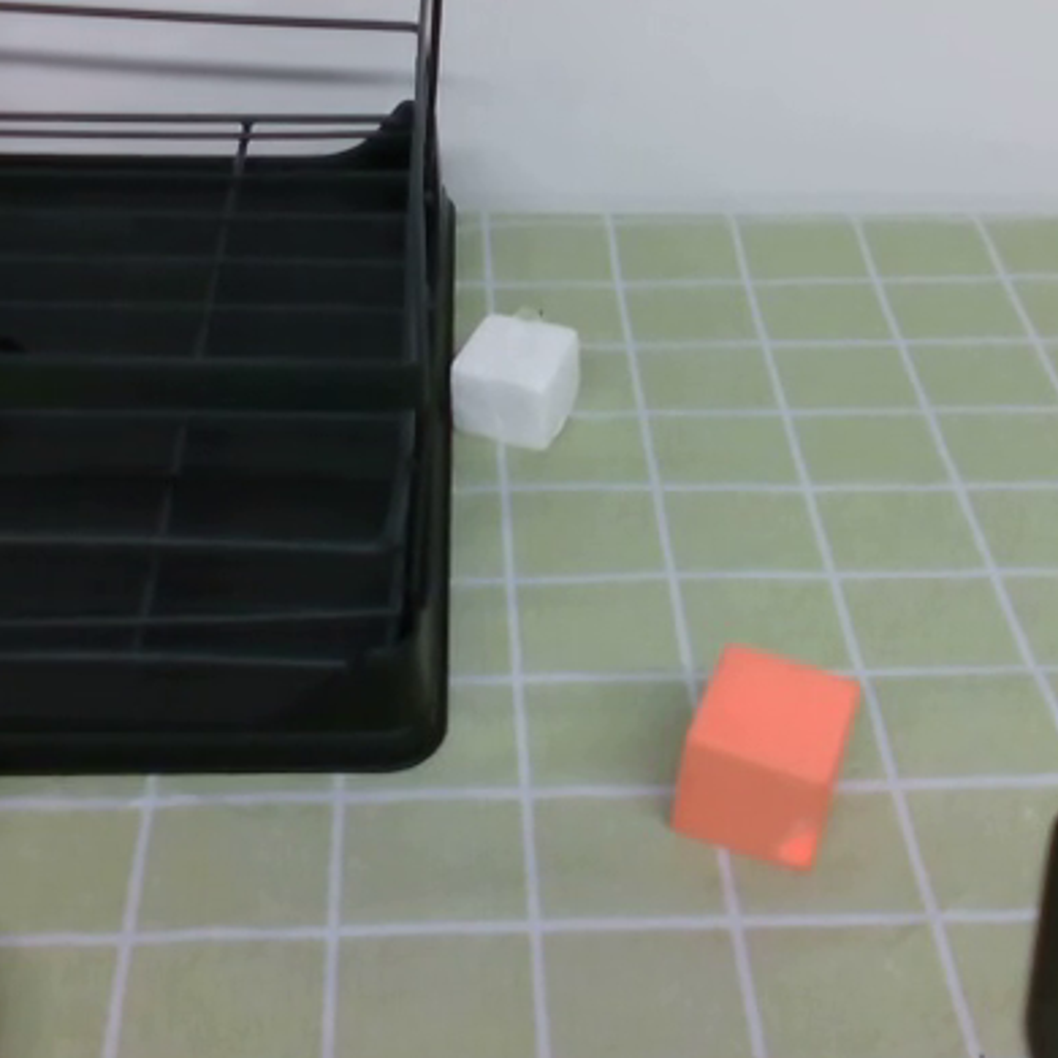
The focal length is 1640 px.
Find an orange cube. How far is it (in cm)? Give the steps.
Location: (769, 733)
Opposite edges: (735, 851), (789, 660)
Apparent span = √((789 − 735)² + (851 − 660)²) = 198 px
Real span ≈ 5.0 cm
Distance = focal length × real span ÷ apparent span = 1640 × 5.0 ÷ 198 = 41.4 cm
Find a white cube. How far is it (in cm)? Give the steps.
Location: (516, 373)
Opposite edges: (499, 441), (529, 320)
Apparent span = √((529 − 499)² + (441 − 320)²) = 125 px
Real span ≈ 4.0 cm
Distance = focal length × real span ÷ apparent span = 1640 × 4.0 ÷ 125 = 52.5 cm
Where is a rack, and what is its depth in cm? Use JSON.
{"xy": [52, 283], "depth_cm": 53.2}
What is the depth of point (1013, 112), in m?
0.649
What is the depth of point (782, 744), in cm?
38.7
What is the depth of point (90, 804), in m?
0.415
